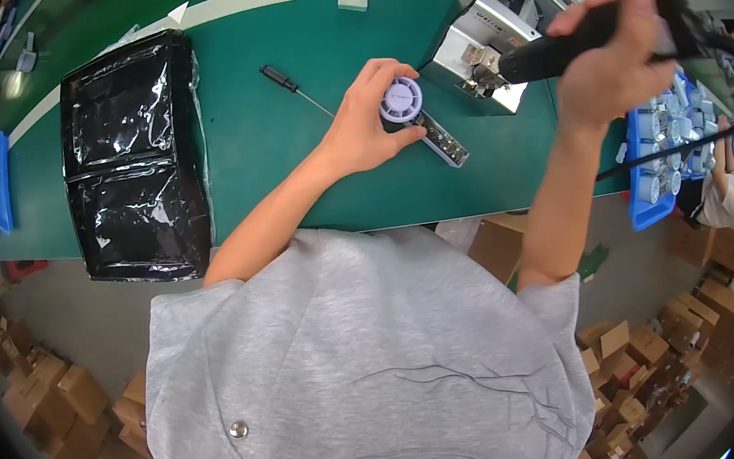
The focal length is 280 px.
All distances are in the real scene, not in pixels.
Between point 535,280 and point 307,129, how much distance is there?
0.35m

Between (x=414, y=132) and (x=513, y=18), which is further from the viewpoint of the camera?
(x=414, y=132)

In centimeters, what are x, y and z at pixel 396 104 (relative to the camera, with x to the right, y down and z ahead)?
(3.4, -14.1, 29.3)

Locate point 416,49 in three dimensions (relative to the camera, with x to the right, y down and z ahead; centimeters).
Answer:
(6.6, -23.7, 31.3)

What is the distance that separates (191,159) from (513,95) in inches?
16.90

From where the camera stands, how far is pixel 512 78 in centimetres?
20.0

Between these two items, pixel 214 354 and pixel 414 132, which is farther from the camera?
pixel 414 132

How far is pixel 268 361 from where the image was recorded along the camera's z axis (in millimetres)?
196

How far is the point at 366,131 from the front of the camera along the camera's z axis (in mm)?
280

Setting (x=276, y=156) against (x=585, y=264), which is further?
(x=585, y=264)

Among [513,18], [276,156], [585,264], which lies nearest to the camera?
[513,18]

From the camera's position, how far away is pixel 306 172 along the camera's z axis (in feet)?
0.97

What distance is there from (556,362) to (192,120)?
526 millimetres

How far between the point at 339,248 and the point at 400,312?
10.8cm

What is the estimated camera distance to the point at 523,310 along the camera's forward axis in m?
0.27

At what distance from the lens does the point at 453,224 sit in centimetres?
118.7

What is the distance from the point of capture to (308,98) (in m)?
0.33

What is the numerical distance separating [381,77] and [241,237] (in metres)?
0.25

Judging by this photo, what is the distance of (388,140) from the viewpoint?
0.954 feet

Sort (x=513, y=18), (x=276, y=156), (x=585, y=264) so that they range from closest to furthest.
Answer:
(x=513, y=18) → (x=276, y=156) → (x=585, y=264)

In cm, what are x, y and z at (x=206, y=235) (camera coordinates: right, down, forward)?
(-24.0, 1.3, 37.3)

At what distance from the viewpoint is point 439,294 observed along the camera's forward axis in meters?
0.33

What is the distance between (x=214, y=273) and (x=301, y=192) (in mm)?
159
